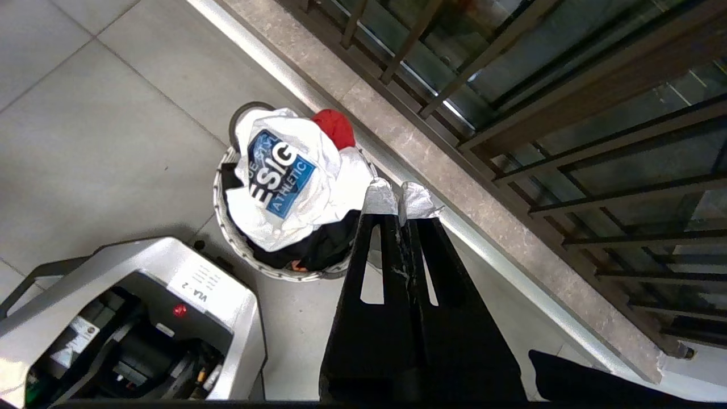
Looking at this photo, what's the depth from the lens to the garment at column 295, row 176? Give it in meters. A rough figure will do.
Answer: 0.69 m.
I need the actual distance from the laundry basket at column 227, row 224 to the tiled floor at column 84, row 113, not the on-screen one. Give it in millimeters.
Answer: 605 mm.
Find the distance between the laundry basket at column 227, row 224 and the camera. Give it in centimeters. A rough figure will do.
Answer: 78 cm.
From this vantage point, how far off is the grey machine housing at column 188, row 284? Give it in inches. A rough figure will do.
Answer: 32 in.
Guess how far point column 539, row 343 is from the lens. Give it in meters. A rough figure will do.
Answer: 1.17 m.
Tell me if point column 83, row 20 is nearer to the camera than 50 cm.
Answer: No.
